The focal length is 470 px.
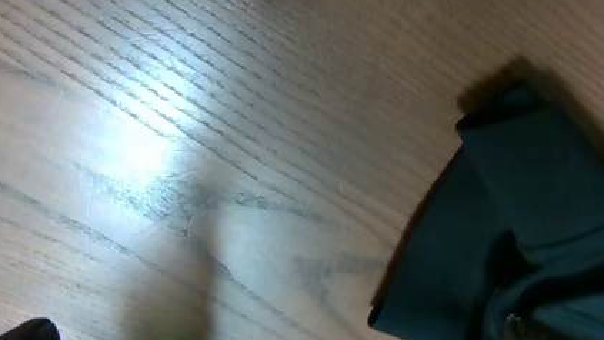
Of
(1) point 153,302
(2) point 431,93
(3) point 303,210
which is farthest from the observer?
(1) point 153,302

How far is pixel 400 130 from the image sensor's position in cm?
22.0

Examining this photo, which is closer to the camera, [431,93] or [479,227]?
[431,93]

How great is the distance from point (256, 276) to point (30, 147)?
134 millimetres

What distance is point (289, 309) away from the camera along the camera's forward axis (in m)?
0.274

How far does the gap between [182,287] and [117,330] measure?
5.6 centimetres

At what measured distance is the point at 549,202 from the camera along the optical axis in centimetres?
20.3

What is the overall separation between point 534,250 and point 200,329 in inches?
7.46

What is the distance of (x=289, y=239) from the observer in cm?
24.8

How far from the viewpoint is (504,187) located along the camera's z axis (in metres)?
0.204

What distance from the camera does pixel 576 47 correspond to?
205 millimetres

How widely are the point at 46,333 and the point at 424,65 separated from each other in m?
0.175

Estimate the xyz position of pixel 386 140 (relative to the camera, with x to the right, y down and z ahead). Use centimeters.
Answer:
(4.0, -1.4, 22.3)

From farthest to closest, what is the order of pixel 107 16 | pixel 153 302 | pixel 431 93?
pixel 153 302 > pixel 431 93 > pixel 107 16

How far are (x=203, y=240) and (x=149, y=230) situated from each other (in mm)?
29

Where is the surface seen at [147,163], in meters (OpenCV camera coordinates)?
(-0.075, -0.003, 0.223)

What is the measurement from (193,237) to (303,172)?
70 millimetres

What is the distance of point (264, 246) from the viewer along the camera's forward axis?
25.0 centimetres

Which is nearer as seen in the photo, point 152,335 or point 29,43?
point 29,43

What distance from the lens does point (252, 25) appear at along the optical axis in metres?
0.194

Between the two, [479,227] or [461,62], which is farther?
[479,227]

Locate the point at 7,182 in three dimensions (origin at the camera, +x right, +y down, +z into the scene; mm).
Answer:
(-147, 6, 224)

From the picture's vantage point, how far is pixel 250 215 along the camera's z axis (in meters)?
0.240
